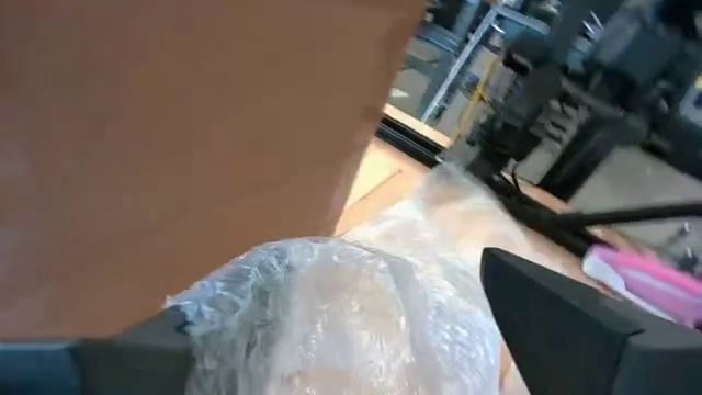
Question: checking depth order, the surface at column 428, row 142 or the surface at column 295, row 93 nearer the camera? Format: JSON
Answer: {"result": "surface at column 295, row 93"}

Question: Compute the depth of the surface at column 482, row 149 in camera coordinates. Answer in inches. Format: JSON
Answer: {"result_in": 24.4}

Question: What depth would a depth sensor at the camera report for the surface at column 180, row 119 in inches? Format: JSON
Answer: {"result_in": 5.5}

